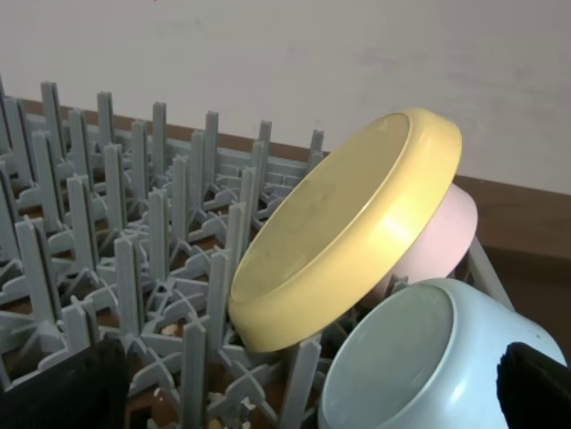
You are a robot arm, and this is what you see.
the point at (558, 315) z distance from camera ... 14.5 in
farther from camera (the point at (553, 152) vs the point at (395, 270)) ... the point at (553, 152)
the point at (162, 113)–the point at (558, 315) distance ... 16.7 in
